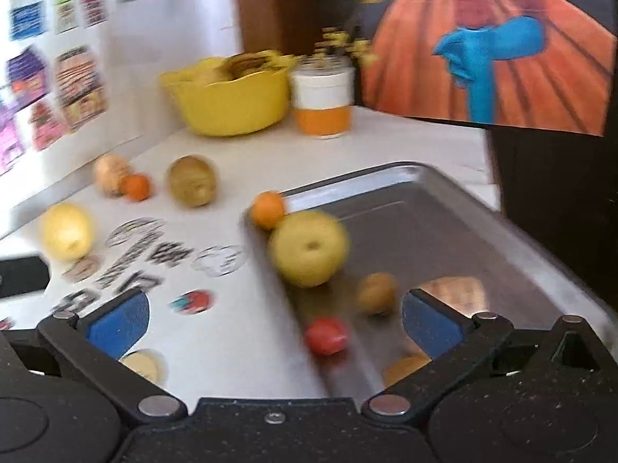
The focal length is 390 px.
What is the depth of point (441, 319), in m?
0.097
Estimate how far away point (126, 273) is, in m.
0.324
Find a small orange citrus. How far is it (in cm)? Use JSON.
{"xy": [269, 206], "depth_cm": 35.1}
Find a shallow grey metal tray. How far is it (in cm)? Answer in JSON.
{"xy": [412, 225], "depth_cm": 33.3}
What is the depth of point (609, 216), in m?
0.749
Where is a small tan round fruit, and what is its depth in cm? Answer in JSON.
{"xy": [377, 289], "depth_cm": 24.6}
